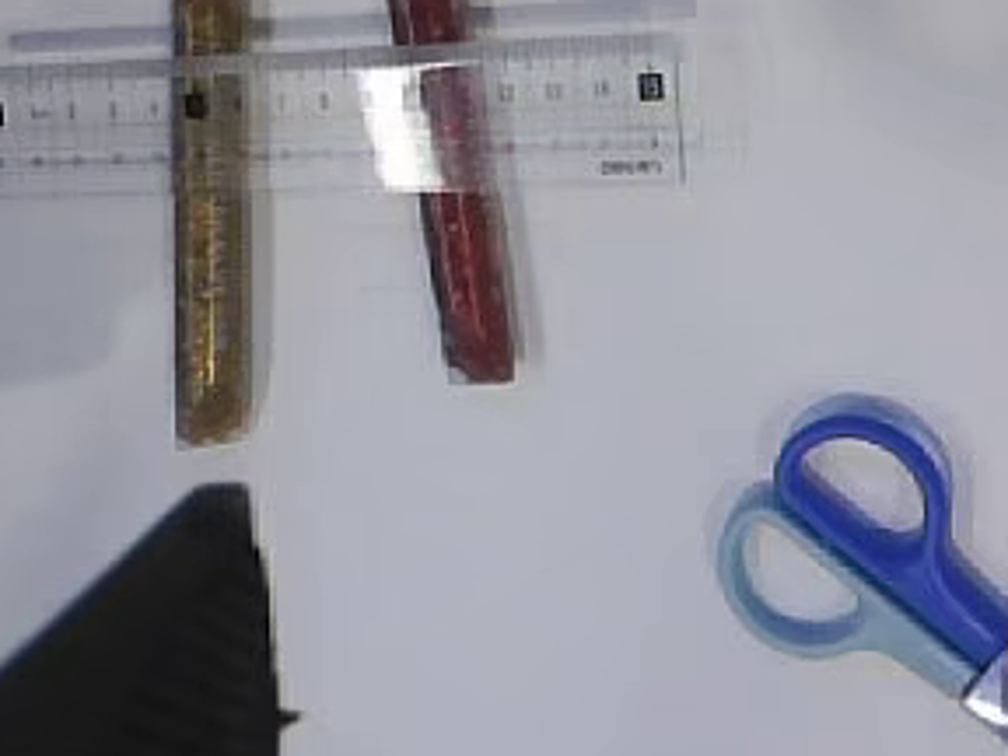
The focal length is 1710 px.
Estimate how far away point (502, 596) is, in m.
0.37
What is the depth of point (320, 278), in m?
0.37
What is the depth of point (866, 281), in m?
0.33
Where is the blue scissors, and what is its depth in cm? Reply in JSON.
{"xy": [925, 614], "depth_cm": 33.0}
